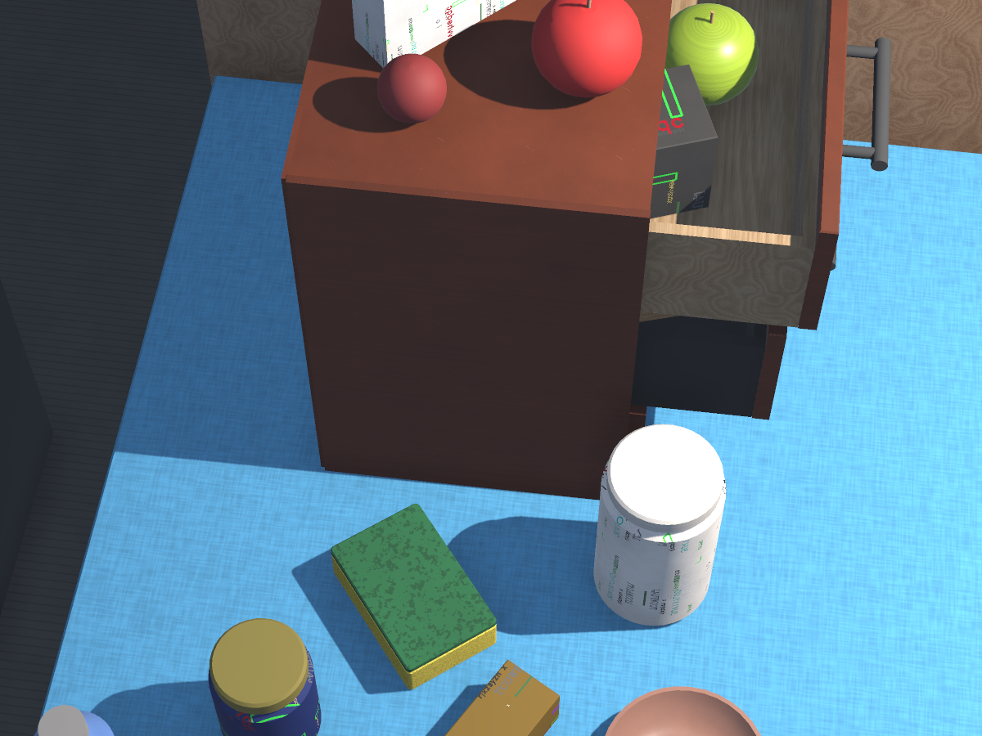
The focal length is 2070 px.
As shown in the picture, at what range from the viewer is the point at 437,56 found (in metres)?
1.315

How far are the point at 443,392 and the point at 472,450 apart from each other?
7.7 cm

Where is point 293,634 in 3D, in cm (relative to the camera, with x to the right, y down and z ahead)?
(-13.1, 17.6, 136.9)

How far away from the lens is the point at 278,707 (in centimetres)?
135.0

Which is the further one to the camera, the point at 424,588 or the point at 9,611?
the point at 9,611

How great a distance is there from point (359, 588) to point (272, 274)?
1.021 ft

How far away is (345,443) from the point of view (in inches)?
59.63

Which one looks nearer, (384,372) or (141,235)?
(384,372)

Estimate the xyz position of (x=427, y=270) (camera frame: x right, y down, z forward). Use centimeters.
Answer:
(-4.0, -6.2, 131.8)

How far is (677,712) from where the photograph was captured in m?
1.434

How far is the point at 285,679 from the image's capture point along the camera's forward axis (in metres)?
1.351

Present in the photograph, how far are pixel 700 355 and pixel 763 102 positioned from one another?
0.631 feet

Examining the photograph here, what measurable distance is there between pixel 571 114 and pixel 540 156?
3.9cm

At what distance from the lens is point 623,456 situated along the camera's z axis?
1.383m

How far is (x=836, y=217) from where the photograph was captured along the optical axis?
1254mm

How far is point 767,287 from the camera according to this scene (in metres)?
1.307

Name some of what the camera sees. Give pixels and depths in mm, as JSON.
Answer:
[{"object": "sponge", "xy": [413, 595], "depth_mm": 1455}, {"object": "jar", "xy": [658, 524], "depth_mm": 1357}]

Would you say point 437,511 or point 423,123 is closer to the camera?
point 423,123
